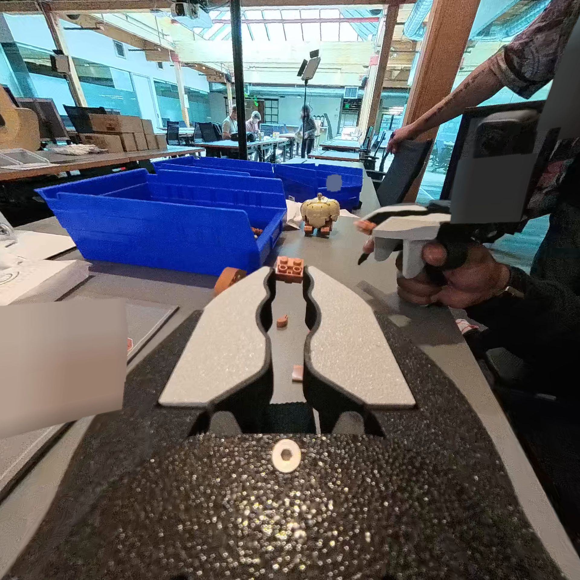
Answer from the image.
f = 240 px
**Question:** Compare the depth of pixel (x=508, y=53) and pixel (x=215, y=311). Which is farther?
[1] pixel (x=508, y=53)
[2] pixel (x=215, y=311)
**Answer:** [1] pixel (x=508, y=53)

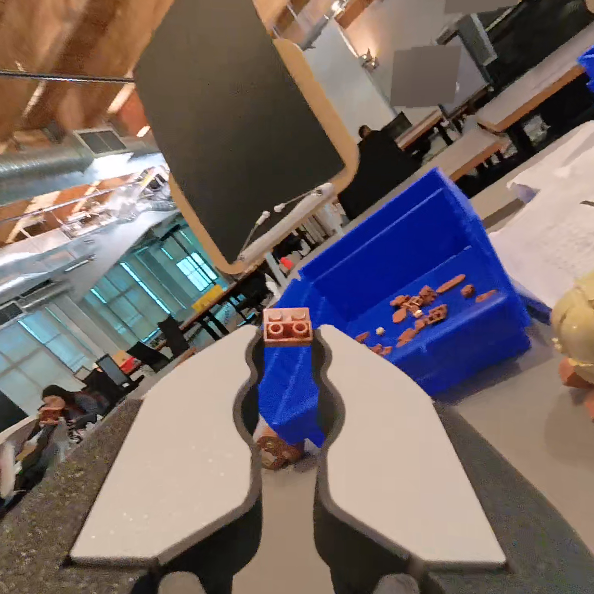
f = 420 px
**Question:** Compare the depth of pixel (x=28, y=21) and pixel (x=12, y=474). Which is farther?
[1] pixel (x=12, y=474)
[2] pixel (x=28, y=21)
**Answer:** [2] pixel (x=28, y=21)

